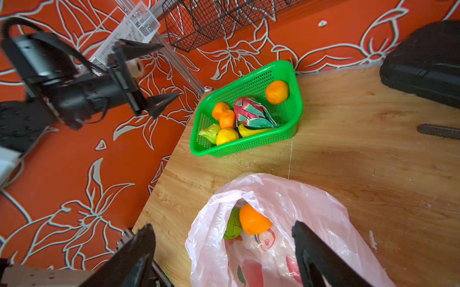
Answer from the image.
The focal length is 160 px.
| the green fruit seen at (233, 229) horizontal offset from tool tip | Right by 2.6 cm |
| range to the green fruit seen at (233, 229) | 38.8 cm |
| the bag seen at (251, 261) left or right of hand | Right |
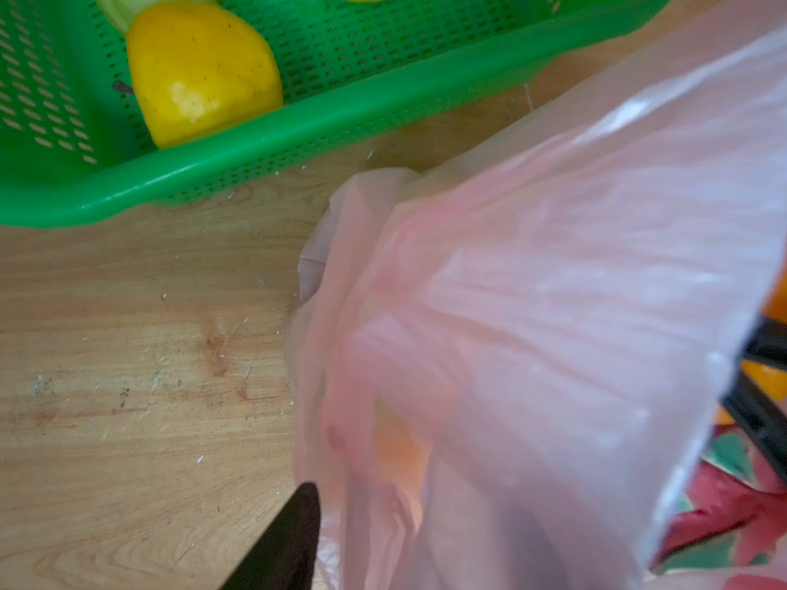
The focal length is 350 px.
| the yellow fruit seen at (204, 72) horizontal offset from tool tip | Left by 9.2 cm |
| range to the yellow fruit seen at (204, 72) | 16.2 cm |
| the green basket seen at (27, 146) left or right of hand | Left |
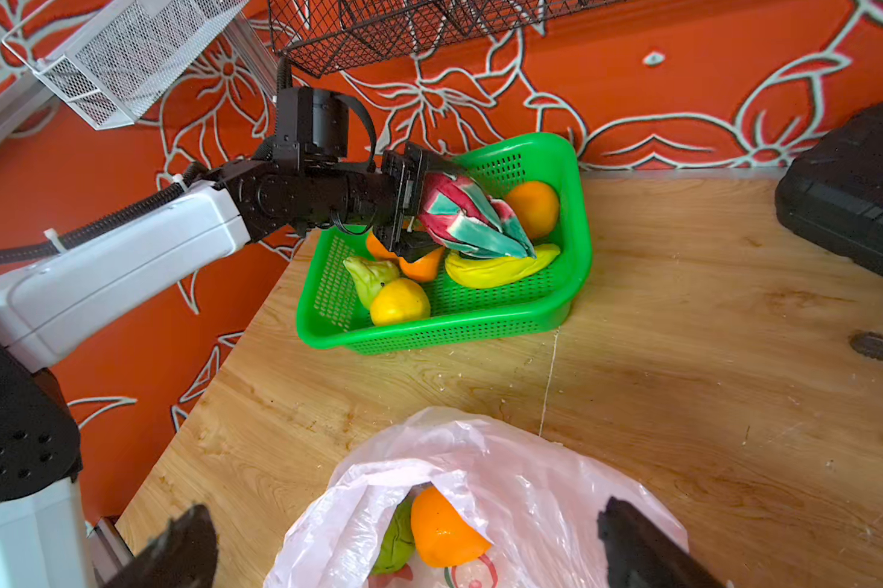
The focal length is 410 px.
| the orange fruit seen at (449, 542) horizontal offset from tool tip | Right by 3.7 cm |
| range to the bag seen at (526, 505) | 21.1 cm |
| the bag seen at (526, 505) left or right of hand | Right |
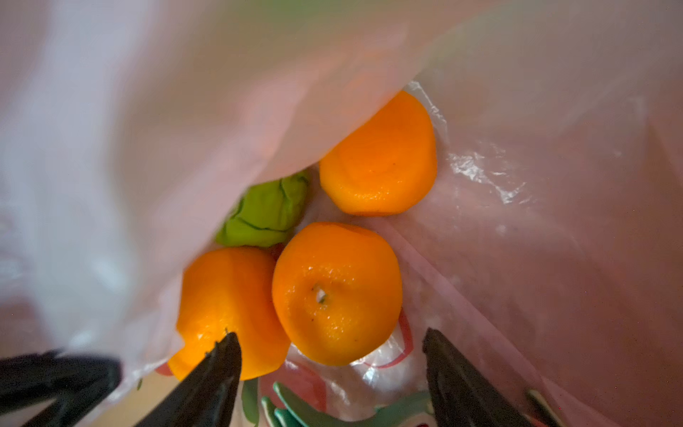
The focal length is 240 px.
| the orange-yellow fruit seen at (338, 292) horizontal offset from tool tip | Right by 0.3 cm |
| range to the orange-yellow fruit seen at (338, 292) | 11.6 cm |
